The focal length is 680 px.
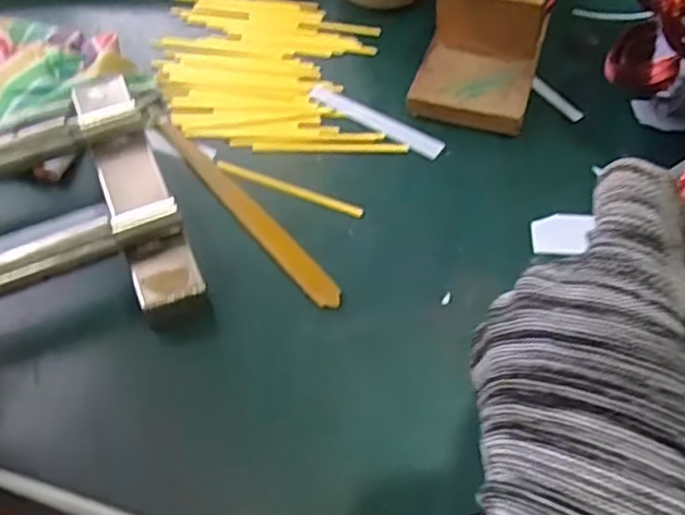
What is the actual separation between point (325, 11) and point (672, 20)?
0.894ft

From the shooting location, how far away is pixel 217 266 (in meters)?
0.417

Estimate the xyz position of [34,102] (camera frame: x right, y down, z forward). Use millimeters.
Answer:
(-220, -111, 483)

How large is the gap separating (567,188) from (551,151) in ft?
0.131

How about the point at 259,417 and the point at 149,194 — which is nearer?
the point at 259,417

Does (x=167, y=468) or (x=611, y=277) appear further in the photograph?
(x=167, y=468)

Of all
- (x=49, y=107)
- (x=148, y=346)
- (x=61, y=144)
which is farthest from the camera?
(x=49, y=107)

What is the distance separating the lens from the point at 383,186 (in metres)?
0.452

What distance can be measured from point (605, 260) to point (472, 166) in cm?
29.7

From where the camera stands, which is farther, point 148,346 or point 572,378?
point 148,346

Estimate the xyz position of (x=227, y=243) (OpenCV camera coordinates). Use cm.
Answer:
(-7.3, -0.9, 42.6)

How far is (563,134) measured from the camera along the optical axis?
482 millimetres

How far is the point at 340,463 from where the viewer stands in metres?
0.354

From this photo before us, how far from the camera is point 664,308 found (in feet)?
0.549

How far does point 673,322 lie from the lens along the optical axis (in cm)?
16.8

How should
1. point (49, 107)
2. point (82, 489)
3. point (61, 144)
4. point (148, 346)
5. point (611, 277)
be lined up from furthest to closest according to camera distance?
point (49, 107)
point (61, 144)
point (148, 346)
point (82, 489)
point (611, 277)

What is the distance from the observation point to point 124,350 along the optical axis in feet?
1.284

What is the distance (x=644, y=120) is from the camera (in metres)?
0.479

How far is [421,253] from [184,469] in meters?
0.185

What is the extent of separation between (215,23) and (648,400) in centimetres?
48.9

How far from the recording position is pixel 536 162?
46.7cm

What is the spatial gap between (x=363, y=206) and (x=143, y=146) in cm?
15.1

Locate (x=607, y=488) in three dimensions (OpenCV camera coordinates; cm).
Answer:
(6.4, 5.6, 16.4)
